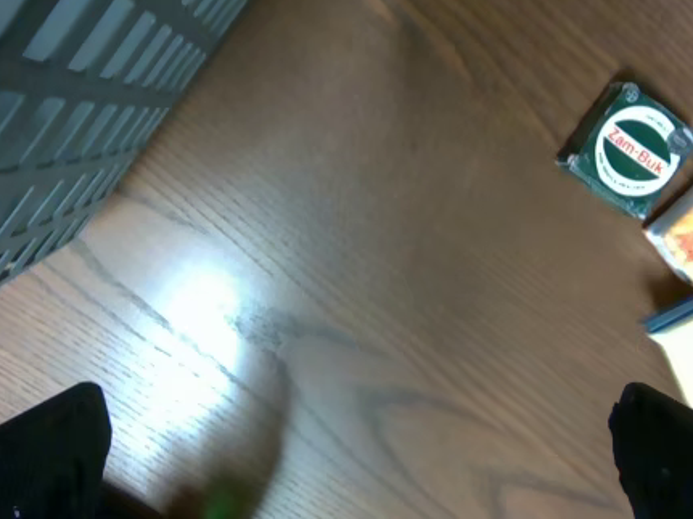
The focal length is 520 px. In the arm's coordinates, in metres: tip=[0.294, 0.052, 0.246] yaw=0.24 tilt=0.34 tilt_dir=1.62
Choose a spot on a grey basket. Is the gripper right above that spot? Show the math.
Grey basket: at (4, 111)
Where the gripper would land: (328, 234)
Error right in the image: about -0.091 m
Error up in the image: about 0.059 m
Image right, in the arm's axes = (cos(yaw), sin(yaw)) = (cos(0.24), sin(0.24)) = (0.971, 0.238)
Image up, in the arm's axes = (-sin(yaw), cos(yaw)) = (-0.238, 0.971)
Move = error right * image right + error up * image up = -0.091 * (0.971, 0.238) + 0.059 * (-0.238, 0.971) = (-0.102, 0.036) m
New position = tip + move = (0.294, 0.052) + (-0.102, 0.036) = (0.192, 0.088) m
Distance to move = sqrt((-0.102)^2 + 0.036^2) = 0.108 m
Lined up (within 0.02 m)? 0.108 >= 0.02, so no
